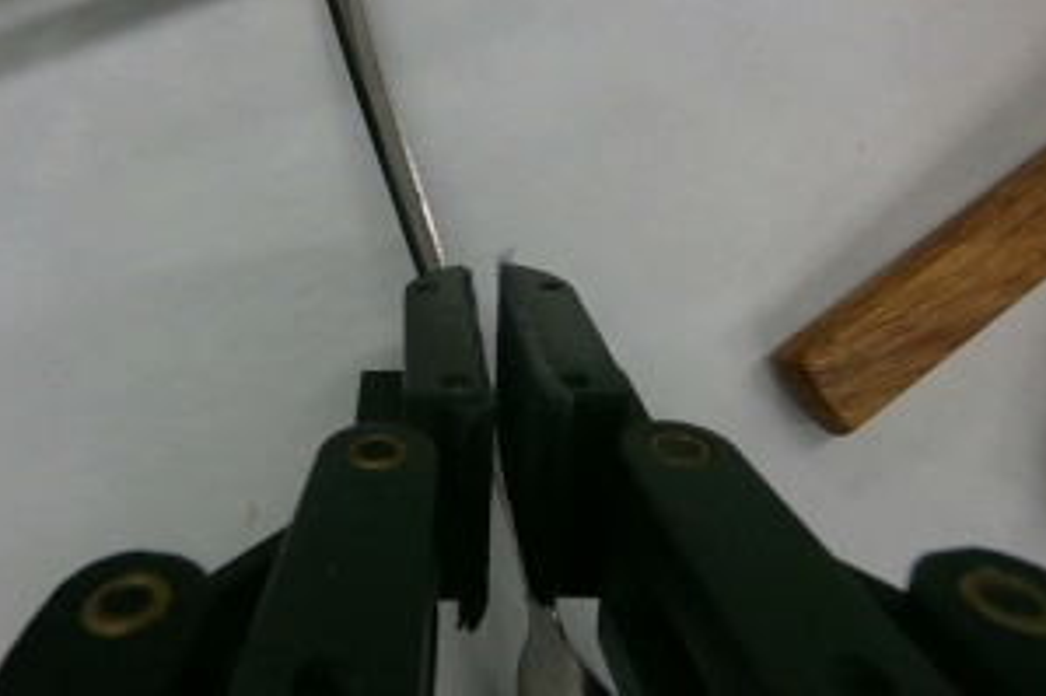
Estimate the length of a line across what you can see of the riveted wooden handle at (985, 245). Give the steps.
Real span ≈ 1.5 cm
Opposite edges: (962, 214), (1023, 296)
Span in the image = sqrt((1023 - 962)^2 + (296 - 214)^2) = 102 px
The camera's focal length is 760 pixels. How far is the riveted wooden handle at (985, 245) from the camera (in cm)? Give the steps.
Depth = focal length * real span / span in the image = 760 * 1.5 / 102 = 11.2 cm
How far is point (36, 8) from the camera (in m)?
0.126
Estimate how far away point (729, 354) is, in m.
0.124
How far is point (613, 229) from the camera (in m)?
0.126
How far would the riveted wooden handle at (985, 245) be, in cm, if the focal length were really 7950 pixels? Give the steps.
Depth = focal length * real span / span in the image = 7950 * 1.5 / 102 = 116.9 cm
